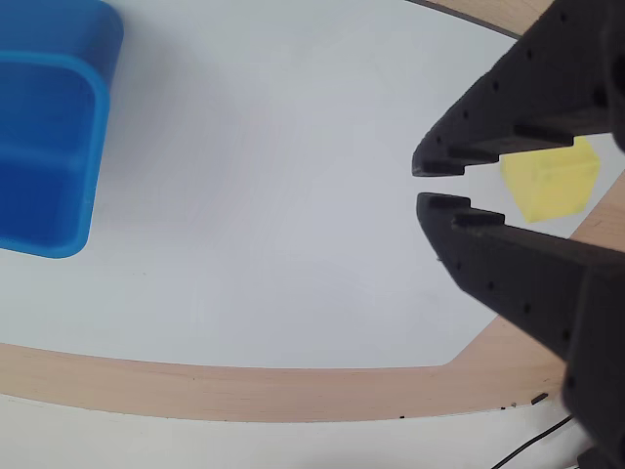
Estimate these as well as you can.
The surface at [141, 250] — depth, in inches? Roughly 11.2 inches.
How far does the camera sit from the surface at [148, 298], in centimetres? 30.5 centimetres.
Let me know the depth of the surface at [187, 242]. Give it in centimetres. Approximately 28.3 centimetres.
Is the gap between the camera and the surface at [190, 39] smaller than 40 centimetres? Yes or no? yes
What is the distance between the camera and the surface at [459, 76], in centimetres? It's about 23.2 centimetres away.
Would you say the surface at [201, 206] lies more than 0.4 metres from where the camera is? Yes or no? no
